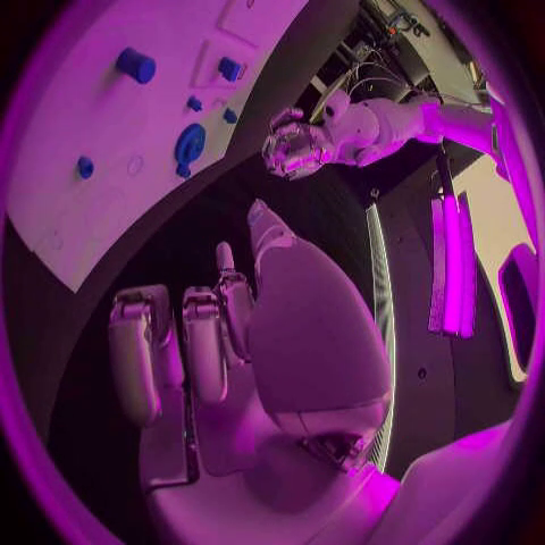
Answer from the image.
Operator: How far is pixel (142, 194) from where the picture was taken?
Robot: About 0.181m
Operator: which is nearer, pixel (144, 152) or pixel (210, 111)
Robot: Pixel (144, 152)
Operator: Compute the depth of pixel (159, 173) in camera coordinates.
Robot: About 0.190m
